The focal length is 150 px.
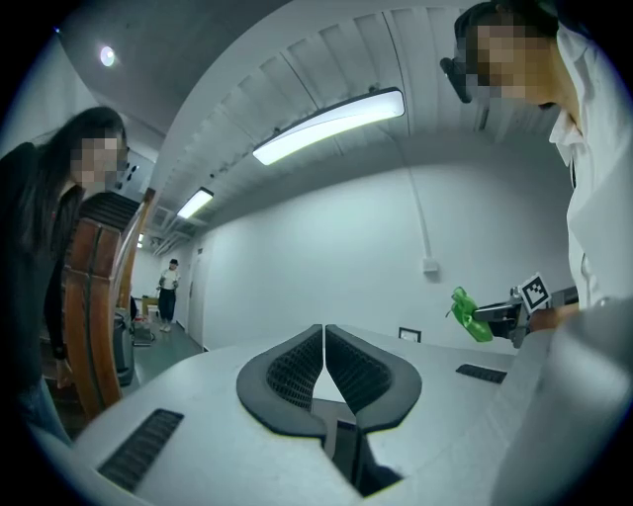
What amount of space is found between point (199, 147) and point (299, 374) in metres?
2.160

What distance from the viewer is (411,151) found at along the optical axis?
107.8 cm

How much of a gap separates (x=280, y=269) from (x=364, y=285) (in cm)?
81.6

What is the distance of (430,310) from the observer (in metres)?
0.792

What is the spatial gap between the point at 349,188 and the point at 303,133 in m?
0.608

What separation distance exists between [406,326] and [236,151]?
7.424 ft

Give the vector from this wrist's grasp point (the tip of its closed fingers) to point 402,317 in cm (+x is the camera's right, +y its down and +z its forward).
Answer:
(52.6, 38.0, 75.6)

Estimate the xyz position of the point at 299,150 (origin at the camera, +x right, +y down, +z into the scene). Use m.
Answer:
(-0.230, -1.087, 1.417)

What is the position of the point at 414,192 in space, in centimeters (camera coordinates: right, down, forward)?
(73.2, -46.5, 100.6)

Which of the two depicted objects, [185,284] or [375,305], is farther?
[185,284]

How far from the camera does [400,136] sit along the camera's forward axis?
1151mm

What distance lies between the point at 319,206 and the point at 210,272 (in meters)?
2.137

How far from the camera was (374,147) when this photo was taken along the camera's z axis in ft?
4.159

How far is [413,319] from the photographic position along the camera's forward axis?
2.716 ft

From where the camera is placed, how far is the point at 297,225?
1.468m

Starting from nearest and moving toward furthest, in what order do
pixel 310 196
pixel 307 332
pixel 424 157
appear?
pixel 307 332
pixel 424 157
pixel 310 196

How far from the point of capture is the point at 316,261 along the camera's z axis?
127.0 centimetres

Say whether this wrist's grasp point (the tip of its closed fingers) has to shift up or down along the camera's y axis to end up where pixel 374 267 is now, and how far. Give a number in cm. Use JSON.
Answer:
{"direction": "down", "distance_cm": 5.8}

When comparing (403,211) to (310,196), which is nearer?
(403,211)

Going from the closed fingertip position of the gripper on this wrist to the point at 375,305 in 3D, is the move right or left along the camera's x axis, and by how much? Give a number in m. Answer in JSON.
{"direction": "right", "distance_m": 0.369}

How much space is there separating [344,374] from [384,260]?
1030 mm

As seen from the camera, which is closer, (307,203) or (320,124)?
(320,124)

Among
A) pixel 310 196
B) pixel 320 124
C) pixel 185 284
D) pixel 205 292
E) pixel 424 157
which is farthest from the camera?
pixel 185 284

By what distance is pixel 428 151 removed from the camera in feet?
3.292

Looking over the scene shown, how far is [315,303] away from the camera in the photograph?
3.868 ft

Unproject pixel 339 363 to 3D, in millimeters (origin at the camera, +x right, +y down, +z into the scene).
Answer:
(13, 74, 85)

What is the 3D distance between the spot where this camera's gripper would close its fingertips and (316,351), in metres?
0.026
